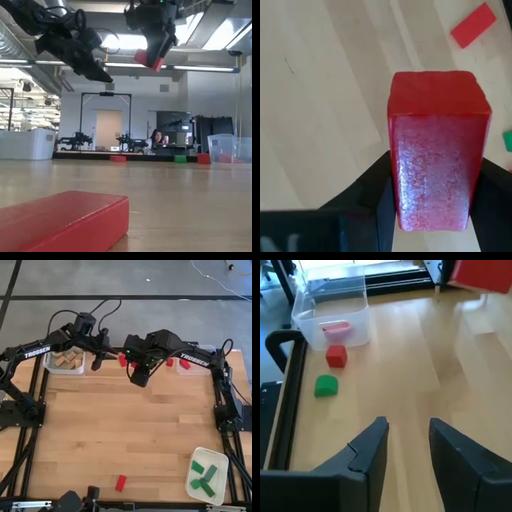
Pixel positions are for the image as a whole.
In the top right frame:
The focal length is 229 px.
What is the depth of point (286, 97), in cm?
30.4
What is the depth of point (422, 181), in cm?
8.1
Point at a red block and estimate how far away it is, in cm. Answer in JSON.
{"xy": [438, 146], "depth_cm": 7.2}
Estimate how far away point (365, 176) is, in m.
0.078
